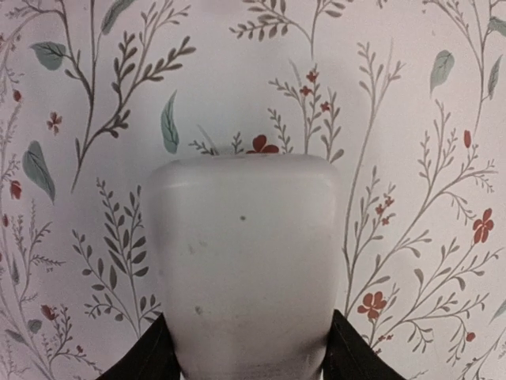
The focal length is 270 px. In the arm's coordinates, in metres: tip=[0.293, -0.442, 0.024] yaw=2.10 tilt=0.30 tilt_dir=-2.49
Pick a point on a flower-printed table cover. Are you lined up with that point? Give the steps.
Flower-printed table cover: at (71, 95)
Going straight down, the gripper lands at: (251, 325)
Offset right in the image ~ -0.087 m
Offset up in the image ~ 0.094 m
Image right, in the arm's axes = (cos(yaw), sin(yaw)) = (cos(2.10), sin(2.10)) = (-0.505, 0.863)
Image up, in the arm's axes = (-sin(yaw), cos(yaw)) = (-0.863, -0.505)
Move = offset right * image right + offset up * image up = -0.087 * (-0.505, 0.863) + 0.094 * (-0.863, -0.505) = (-0.037, -0.123) m
Goal = tip + move = (0.293, -0.442) + (-0.037, -0.123) = (0.256, -0.565) m
Length of the move = sqrt((-0.037)**2 + (-0.123)**2) = 0.128 m
Lined up (within 0.02 m)? 0.128 >= 0.02, so no
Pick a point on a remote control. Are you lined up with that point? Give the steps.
Remote control: at (245, 253)
Going straight down, the gripper lands at: (251, 325)
Offset right in the image ~ -0.001 m
Offset up in the image ~ 0.040 m
Image right, in the arm's axes = (cos(yaw), sin(yaw)) = (cos(2.10), sin(2.10)) = (-0.505, 0.863)
Image up, in the arm's axes = (-sin(yaw), cos(yaw)) = (-0.863, -0.505)
Move = offset right * image right + offset up * image up = -0.001 * (-0.505, 0.863) + 0.040 * (-0.863, -0.505) = (-0.034, -0.021) m
Goal = tip + move = (0.293, -0.442) + (-0.034, -0.021) = (0.259, -0.463) m
Length of the move = sqrt((-0.034)**2 + (-0.021)**2) = 0.040 m
Lined up (within 0.02 m)? 0.040 >= 0.02, so no
